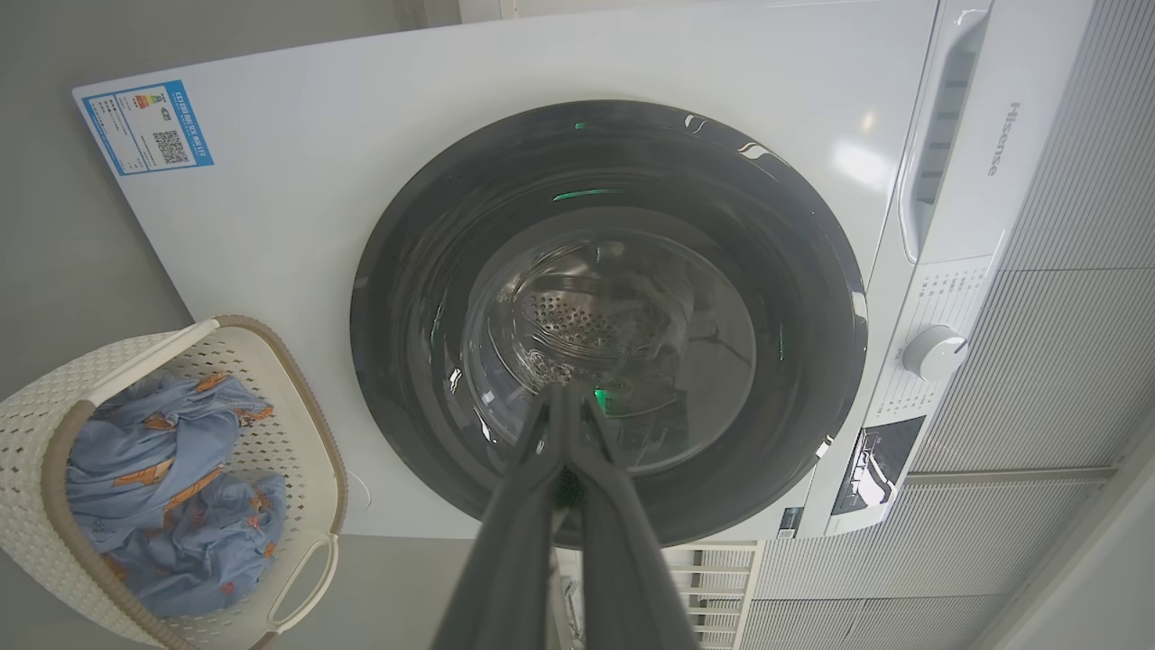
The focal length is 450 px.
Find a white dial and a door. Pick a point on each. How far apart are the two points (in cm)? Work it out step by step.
White dial: at (935, 351), depth ≈ 40.1 cm
Door: at (812, 361), depth ≈ 39.2 cm
Offset across the image ≈ 12.2 cm
Depth offset = 40.1 − 39.2 = 0.9 cm
Straight-line distance = √(offset across the image² + depth offset²) = √(12.2² + 0.9²) = 12.2 cm
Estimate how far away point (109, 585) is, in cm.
26.0
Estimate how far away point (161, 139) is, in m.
0.355
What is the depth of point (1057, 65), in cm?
29.7
